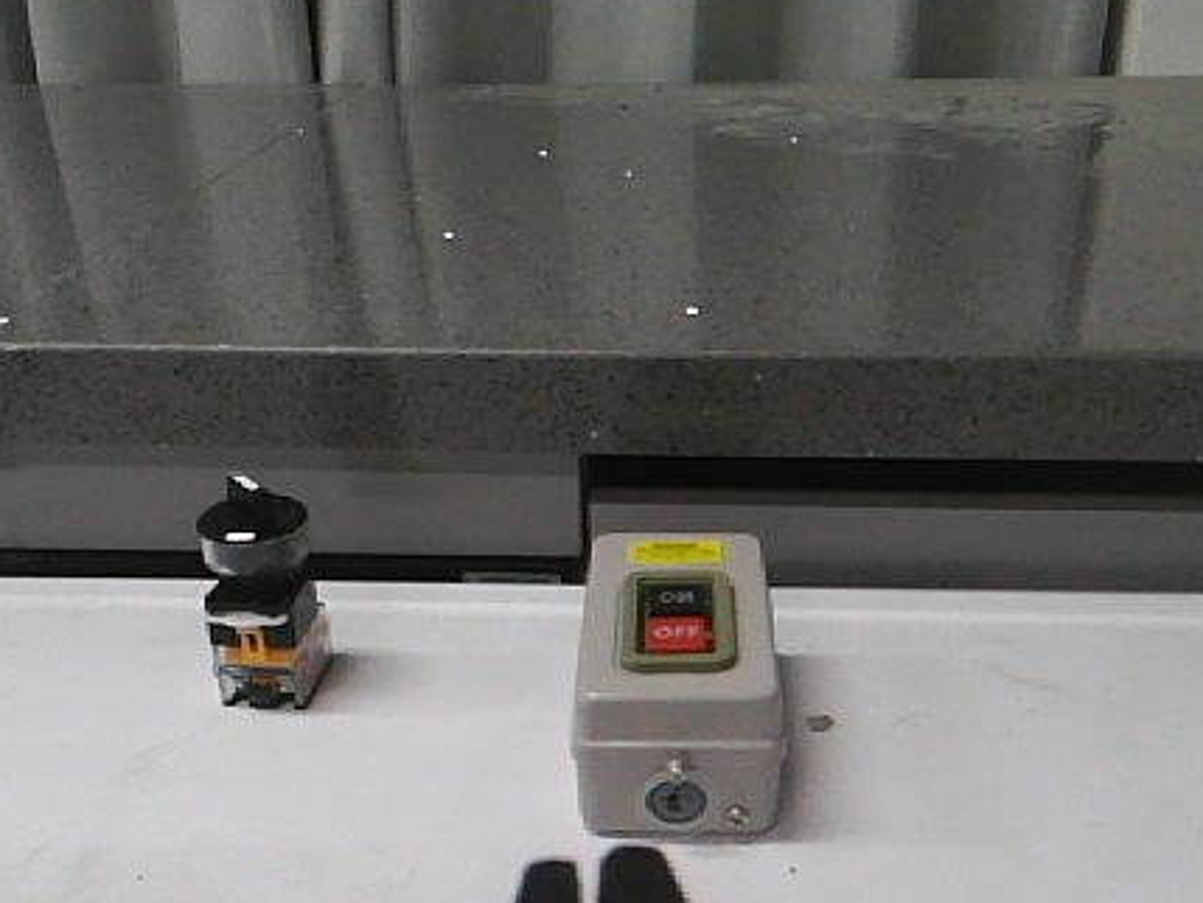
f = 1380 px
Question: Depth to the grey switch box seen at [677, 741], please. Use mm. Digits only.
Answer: 373

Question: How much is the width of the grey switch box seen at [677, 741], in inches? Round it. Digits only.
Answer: 2

